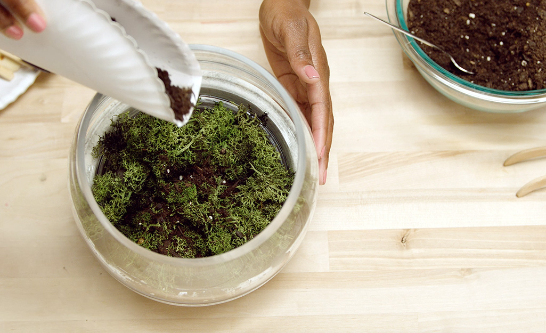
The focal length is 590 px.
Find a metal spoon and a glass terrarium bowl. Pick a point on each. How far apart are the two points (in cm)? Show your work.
Metal spoon: at (421, 41), depth ~ 67.3 cm
Glass terrarium bowl: at (235, 261), depth ~ 50.1 cm
Offset in the image plane ~ 30.2 cm
Depth offset = 67.3 - 50.1 = 17.2 cm
Total distance = sqrt(offset in the image plane**2 + depth offset**2) = sqrt(30.2**2 + 17.2**2) = 34.8 cm
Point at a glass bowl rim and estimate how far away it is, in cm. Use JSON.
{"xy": [249, 244], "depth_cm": 47.9}
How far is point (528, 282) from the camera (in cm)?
62.9
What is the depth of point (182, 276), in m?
0.509
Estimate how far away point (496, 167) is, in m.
0.665
